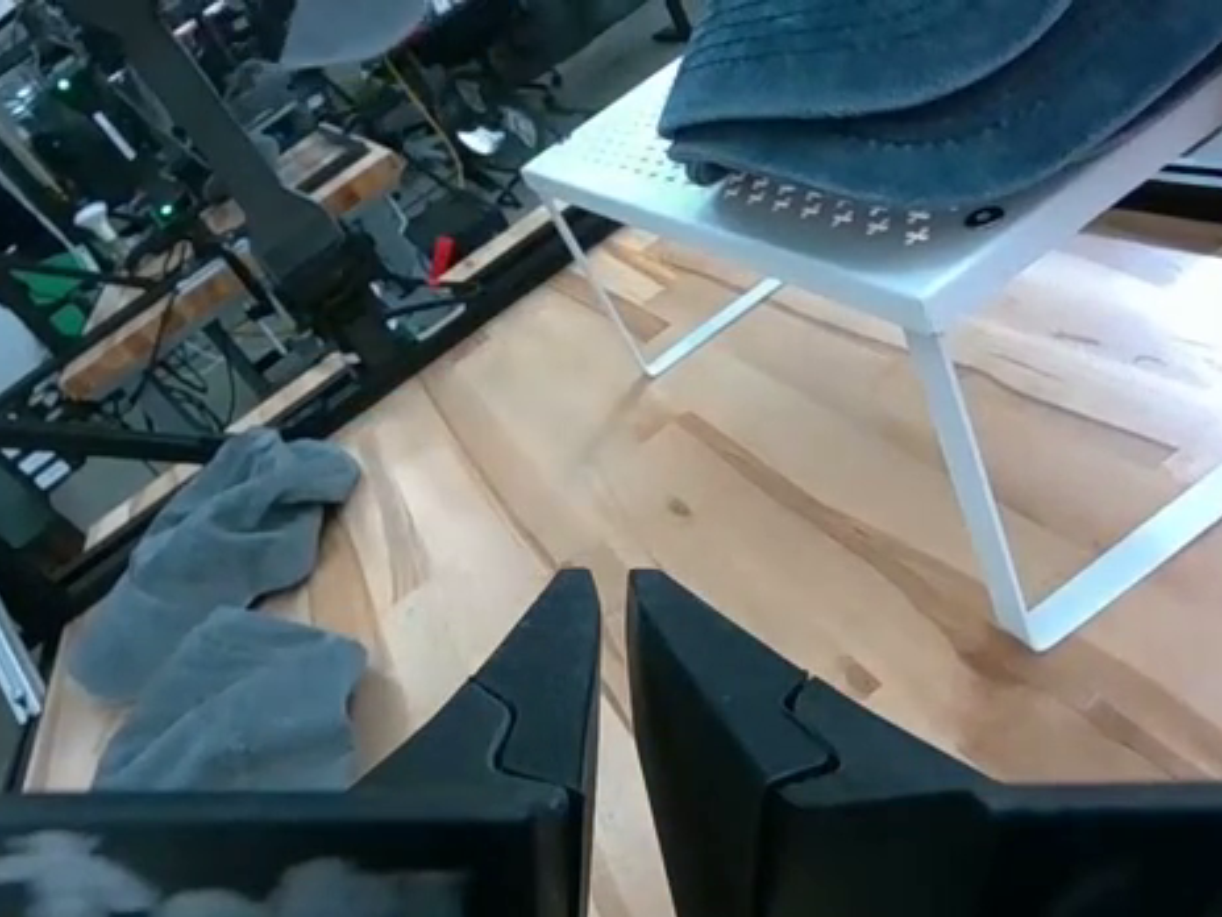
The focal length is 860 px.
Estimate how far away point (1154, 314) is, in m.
0.388
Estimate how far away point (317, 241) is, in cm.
67.9
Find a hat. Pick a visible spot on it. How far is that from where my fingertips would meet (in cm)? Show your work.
Where the fingertips would meet: pixel (629, 621), depth ≈ 10.9 cm
Hat: pixel (967, 143), depth ≈ 20.1 cm
Ahead = object depth - fingertip depth = 20.1 - 10.9 = 9.2 cm
Right of the fingertips ≈ 8.9 cm
Down from the fingertips ≈ -9.7 cm
Distance = √(ahead² + right² + down²) = √(9.2² + 8.9² + (-9.7)²) = 16.1 cm
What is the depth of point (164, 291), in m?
1.748
